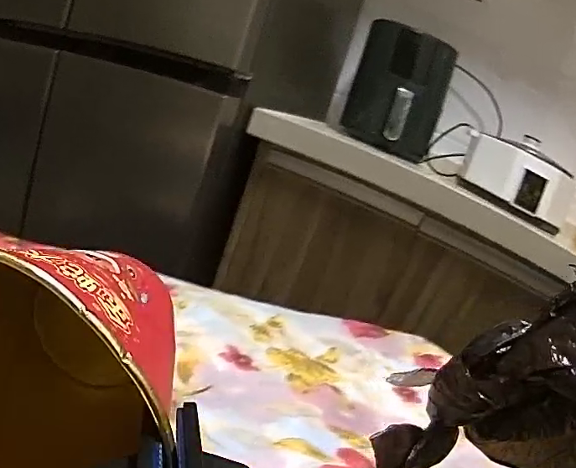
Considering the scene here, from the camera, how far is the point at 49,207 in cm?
93.7

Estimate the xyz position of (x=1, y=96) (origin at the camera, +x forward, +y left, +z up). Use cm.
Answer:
(93.6, 58.8, 31.1)

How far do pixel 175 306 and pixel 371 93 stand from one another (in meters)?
0.884

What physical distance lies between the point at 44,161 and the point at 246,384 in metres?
0.770

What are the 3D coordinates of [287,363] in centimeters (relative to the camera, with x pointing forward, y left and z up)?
(41.3, -0.1, -10.6)

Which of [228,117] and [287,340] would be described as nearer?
[287,340]

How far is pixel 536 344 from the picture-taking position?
200mm

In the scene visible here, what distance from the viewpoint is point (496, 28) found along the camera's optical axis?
1.284m

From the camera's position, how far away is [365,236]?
913mm

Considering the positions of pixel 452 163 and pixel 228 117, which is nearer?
pixel 228 117

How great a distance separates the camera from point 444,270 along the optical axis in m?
0.880

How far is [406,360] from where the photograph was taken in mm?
527

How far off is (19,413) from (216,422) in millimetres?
176

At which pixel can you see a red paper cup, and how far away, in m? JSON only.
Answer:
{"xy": [43, 372], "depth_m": 0.151}

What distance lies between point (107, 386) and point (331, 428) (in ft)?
0.728

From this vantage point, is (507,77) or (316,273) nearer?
(316,273)

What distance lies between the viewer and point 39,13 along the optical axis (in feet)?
2.868

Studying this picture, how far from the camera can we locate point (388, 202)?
0.894 meters
